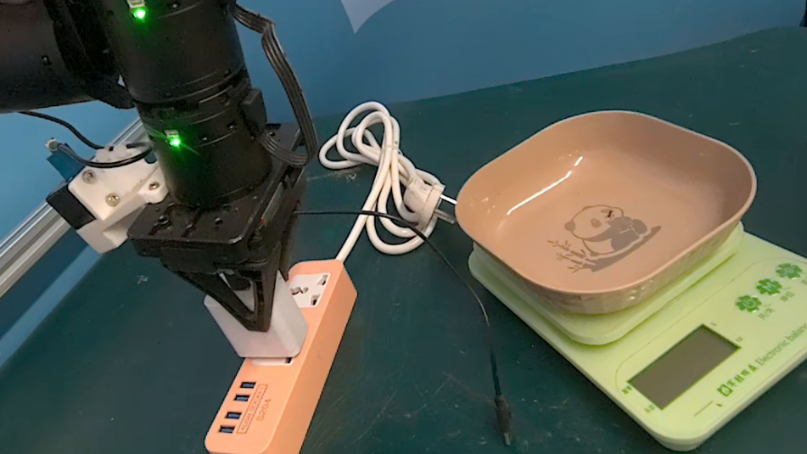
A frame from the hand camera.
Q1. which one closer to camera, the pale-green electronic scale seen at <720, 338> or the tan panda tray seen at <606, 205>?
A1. The pale-green electronic scale is nearer the lens.

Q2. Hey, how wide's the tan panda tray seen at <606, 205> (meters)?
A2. The tan panda tray seen at <606, 205>: about 0.137 m.

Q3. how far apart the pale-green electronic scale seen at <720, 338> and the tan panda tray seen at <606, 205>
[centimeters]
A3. Somewhere around 9.6 cm.

